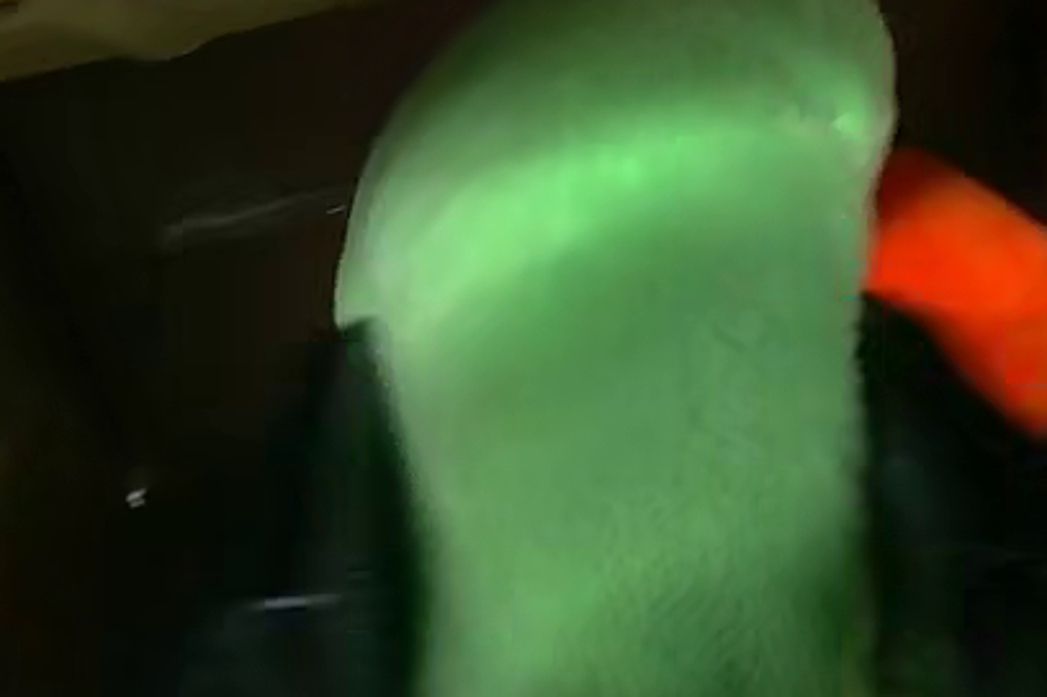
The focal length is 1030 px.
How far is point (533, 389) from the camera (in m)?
0.08
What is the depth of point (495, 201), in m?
0.08
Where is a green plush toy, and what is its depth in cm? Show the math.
Location: (605, 261)
Endpoints: (382, 357), (855, 374)
Size in the image = √((855 - 382)² + (374 - 357)²) = 473 px
Real size ≈ 3.7 cm
Distance from the camera = focal length · real size / size in the image = 1030 · 3.7 / 473 = 8.1 cm
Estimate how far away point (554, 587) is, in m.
0.07
